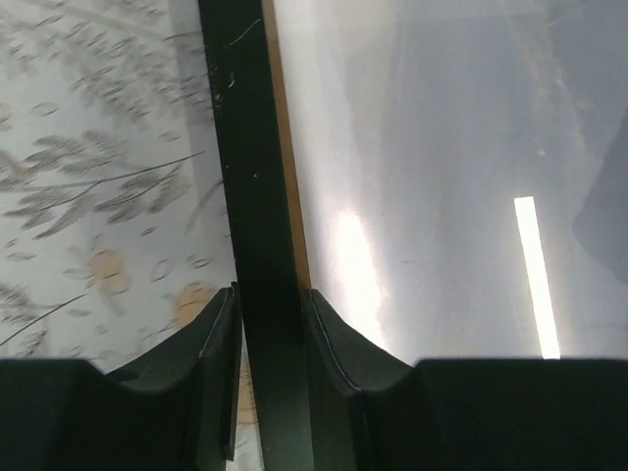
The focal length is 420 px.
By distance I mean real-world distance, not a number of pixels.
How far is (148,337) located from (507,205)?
145 mm

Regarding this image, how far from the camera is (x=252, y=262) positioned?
5.46 inches

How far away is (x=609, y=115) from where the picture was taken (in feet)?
0.53

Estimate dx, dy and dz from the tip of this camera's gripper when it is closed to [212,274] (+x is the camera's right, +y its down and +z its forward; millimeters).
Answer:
(-24, -6, 10)

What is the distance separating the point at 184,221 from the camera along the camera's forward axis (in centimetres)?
15.5

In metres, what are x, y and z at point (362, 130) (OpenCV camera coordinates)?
(0.017, -0.038, 0.156)

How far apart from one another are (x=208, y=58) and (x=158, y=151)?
1.52 inches

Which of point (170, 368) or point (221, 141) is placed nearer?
point (170, 368)

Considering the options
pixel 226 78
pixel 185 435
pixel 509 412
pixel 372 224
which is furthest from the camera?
pixel 372 224

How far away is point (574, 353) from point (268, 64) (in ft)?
0.52

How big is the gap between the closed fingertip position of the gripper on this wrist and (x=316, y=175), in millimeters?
46

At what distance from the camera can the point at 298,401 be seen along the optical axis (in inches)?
5.52

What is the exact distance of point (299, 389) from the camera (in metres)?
0.14

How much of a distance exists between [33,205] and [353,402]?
0.500 feet

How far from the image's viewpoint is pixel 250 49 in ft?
0.45

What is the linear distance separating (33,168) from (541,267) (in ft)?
0.64

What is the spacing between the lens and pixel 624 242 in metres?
0.17

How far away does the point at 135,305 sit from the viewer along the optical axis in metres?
0.16

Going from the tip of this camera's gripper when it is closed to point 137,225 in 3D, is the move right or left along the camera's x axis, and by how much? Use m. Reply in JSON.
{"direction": "left", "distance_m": 0.052}

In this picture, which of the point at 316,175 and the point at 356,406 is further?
the point at 316,175

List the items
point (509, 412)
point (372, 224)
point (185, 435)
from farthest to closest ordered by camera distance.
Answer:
point (372, 224) > point (185, 435) > point (509, 412)

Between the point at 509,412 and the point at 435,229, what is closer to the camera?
the point at 509,412

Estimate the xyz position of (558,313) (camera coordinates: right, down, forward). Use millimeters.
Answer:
(93, 30, 168)

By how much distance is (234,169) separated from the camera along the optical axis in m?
0.14

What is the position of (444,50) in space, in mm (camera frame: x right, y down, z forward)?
(46, -66, 155)

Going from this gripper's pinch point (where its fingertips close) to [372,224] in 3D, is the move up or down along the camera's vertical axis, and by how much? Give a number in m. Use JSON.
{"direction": "up", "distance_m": 0.024}

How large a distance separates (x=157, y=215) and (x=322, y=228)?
2.44 inches
